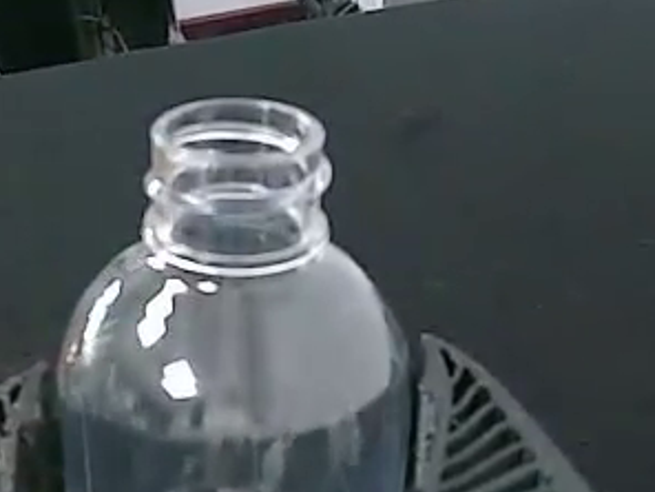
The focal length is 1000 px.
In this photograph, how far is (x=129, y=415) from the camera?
0.395 feet

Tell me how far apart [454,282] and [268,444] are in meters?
0.210

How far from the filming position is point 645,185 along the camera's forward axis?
0.353 m

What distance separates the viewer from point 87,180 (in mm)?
371

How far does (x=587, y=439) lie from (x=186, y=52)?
0.810ft

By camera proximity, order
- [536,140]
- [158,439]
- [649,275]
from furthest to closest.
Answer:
[536,140] → [649,275] → [158,439]

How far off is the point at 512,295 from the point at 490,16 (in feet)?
0.561

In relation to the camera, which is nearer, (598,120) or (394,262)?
(394,262)

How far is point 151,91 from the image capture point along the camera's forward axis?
0.414 metres

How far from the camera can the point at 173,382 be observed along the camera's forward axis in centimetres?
12.0

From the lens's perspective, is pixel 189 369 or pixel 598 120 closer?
pixel 189 369

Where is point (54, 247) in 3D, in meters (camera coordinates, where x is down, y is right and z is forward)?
(0.000, -0.095, 0.344)

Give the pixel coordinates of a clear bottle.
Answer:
[237,236]

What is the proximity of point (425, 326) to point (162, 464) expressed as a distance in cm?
19.5

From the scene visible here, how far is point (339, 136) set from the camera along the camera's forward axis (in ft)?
1.260

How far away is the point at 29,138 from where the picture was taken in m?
0.394

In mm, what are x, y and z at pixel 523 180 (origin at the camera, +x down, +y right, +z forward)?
(-23, 68, 359)

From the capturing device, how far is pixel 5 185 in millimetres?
372
